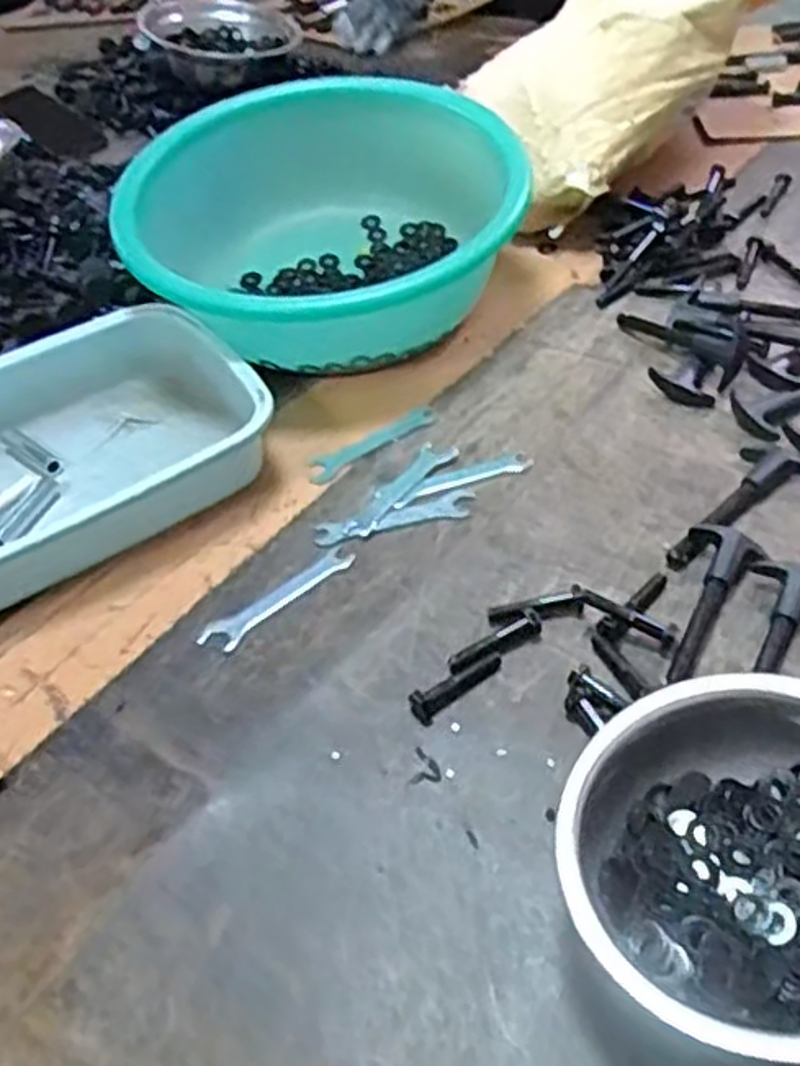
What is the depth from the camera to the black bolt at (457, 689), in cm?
54.5
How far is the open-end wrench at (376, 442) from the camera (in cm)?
71.9
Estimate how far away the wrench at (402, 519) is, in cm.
65.5
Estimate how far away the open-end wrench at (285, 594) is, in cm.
61.5
